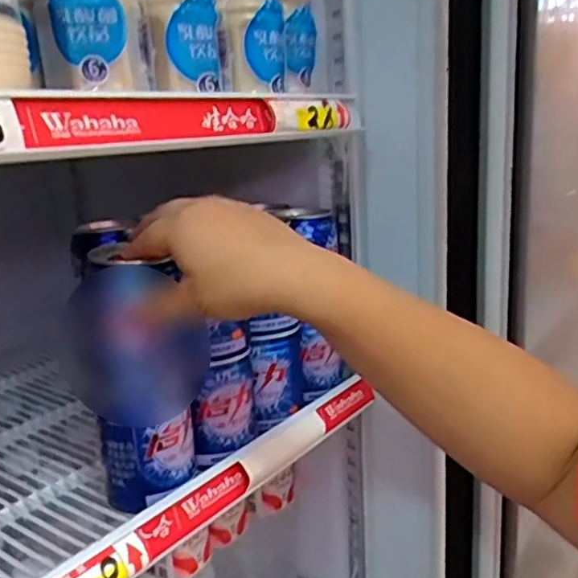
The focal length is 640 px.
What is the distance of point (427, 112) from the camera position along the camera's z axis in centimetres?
53.6

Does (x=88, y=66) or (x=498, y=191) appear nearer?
(x=88, y=66)

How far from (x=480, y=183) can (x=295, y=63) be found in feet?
0.609

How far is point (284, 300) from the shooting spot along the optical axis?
0.348m

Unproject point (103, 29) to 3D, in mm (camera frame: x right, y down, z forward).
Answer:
(-114, -160, 402)

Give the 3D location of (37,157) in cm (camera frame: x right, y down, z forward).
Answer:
(-12.4, -6.5, 32.4)

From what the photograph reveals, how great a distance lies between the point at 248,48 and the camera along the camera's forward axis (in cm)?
48.9

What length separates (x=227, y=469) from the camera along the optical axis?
47.4 cm

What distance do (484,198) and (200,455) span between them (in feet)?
0.992

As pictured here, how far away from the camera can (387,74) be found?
547 mm

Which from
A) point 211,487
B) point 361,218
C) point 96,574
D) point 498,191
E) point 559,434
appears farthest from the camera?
point 361,218

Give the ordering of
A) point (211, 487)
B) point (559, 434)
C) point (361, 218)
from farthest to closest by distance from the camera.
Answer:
1. point (361, 218)
2. point (211, 487)
3. point (559, 434)

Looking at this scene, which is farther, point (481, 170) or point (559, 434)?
point (481, 170)

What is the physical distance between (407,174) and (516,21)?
0.482ft

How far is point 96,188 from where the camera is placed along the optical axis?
2.786 feet

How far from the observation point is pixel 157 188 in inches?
32.04

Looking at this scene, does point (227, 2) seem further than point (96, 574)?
Yes

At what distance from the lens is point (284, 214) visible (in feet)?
1.947

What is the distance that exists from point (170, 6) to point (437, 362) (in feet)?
0.996

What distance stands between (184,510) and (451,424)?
0.653 ft

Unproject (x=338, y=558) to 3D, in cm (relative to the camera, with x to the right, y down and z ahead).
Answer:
(5.6, 30.3, 72.5)

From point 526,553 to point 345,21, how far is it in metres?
0.508

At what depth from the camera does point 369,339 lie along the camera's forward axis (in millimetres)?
349
